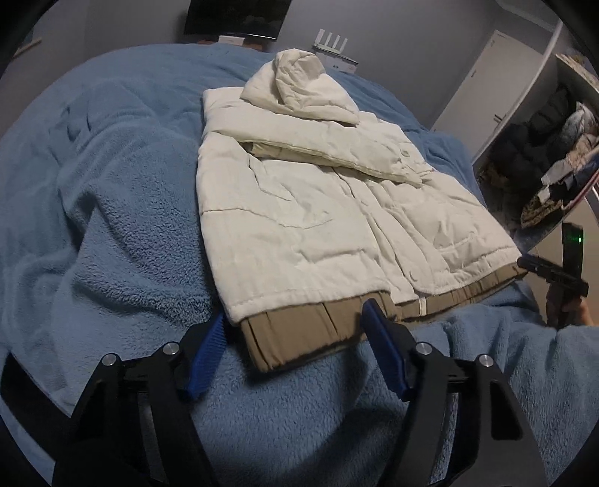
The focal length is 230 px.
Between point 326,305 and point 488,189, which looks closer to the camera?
point 326,305

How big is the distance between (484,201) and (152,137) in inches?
33.09

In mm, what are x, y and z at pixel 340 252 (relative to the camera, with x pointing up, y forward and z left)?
(-5, 146, -26)

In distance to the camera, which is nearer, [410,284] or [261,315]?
[261,315]

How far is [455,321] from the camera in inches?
7.16

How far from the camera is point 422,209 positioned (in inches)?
13.01

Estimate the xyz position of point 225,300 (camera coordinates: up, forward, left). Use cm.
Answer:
(-2.6, 10.2, 3.5)

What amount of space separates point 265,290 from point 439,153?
686 millimetres

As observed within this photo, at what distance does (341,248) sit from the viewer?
14.8 centimetres

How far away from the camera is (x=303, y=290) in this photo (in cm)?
11.5

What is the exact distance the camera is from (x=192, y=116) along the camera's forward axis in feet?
1.20

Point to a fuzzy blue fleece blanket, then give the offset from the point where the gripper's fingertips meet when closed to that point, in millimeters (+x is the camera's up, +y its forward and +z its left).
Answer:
(112, 224), offset (48, -13, 126)

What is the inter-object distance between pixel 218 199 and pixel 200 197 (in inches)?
0.60

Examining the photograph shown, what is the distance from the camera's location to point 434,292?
250 millimetres

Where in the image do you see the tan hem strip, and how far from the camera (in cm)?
(300,337), 10.2 cm

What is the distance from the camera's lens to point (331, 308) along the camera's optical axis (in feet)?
0.38

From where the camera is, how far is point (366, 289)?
0.13m

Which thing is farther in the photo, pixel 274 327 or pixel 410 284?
pixel 410 284

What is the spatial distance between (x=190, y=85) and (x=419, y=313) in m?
0.67
